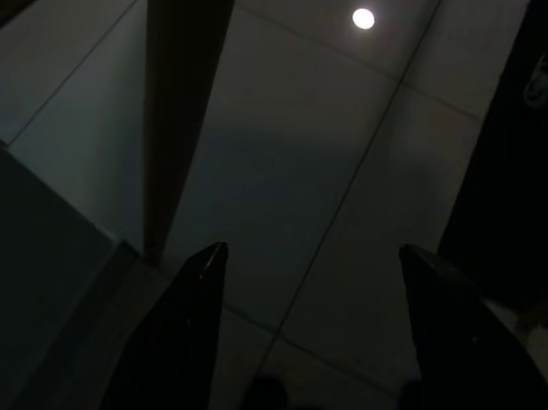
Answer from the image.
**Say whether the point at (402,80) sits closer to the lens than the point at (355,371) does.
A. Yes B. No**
B

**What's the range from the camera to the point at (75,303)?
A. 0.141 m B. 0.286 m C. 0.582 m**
C

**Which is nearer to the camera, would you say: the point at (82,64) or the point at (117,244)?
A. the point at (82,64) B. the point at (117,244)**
B

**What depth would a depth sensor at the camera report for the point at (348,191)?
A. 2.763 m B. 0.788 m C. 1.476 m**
B

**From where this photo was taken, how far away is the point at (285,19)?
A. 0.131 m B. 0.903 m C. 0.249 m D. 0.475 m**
B

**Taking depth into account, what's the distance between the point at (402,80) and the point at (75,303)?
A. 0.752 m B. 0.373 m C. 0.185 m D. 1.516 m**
A

